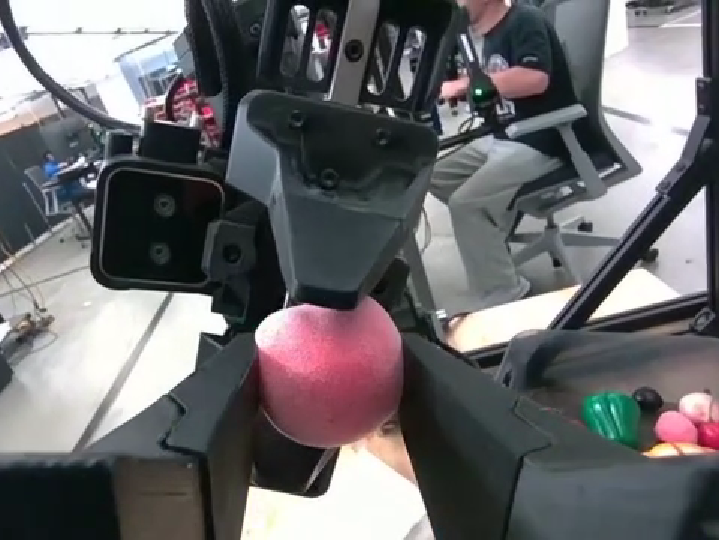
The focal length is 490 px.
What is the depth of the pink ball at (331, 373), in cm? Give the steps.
Actual span: about 2.7 cm
Edge pixels: (324, 308), (339, 444)
Span in the image = sqrt((339 - 324)^2 + (444 - 308)^2) = 137 px
Depth = focal length * actual span / span in the image = 490 * 2.7 / 137 = 9.7 cm
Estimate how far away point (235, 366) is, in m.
0.086
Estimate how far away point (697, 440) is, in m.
0.415
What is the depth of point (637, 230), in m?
0.488
